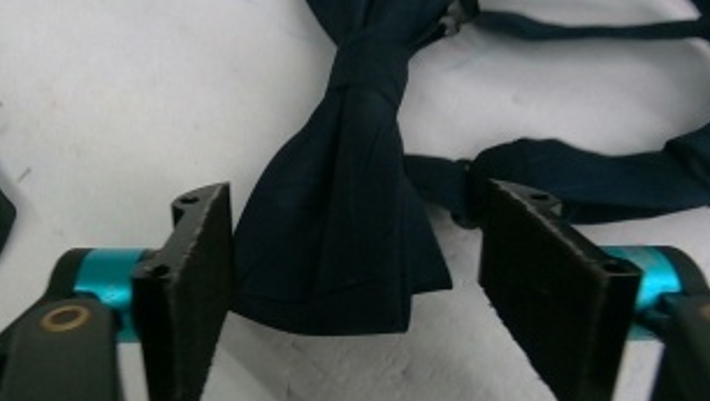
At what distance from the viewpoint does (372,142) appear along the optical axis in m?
0.093

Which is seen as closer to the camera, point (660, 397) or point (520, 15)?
point (660, 397)

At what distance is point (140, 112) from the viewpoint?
132 millimetres

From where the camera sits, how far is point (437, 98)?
0.136 metres

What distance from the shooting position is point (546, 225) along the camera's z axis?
7.7 centimetres

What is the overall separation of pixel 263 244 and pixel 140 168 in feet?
0.160

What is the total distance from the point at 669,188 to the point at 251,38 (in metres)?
0.109

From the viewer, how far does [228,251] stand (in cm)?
9.3

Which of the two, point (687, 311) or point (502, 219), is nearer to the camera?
point (687, 311)

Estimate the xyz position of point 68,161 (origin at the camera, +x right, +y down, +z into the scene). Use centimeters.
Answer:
(-7.7, -1.1, 12.8)

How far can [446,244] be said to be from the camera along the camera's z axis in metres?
0.128

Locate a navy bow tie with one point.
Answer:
(370, 63)

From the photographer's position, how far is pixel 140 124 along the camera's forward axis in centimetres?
13.1

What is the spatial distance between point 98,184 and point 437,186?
87 mm

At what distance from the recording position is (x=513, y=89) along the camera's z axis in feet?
0.452

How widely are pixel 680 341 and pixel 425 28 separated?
0.310 ft

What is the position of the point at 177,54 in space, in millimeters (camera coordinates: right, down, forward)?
(-49, -41, 136)

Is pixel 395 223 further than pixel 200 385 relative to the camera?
Yes
